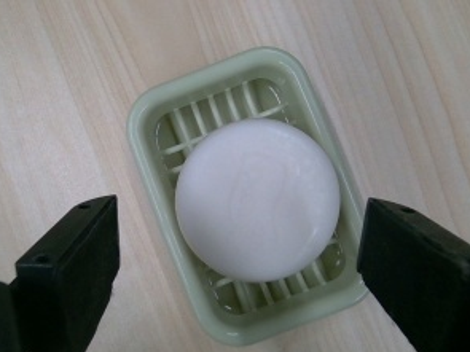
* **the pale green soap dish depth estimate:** 158 mm.
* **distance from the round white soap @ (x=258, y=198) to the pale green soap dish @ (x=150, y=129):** 60 mm.
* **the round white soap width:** 64 mm.
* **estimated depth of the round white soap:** 132 mm.
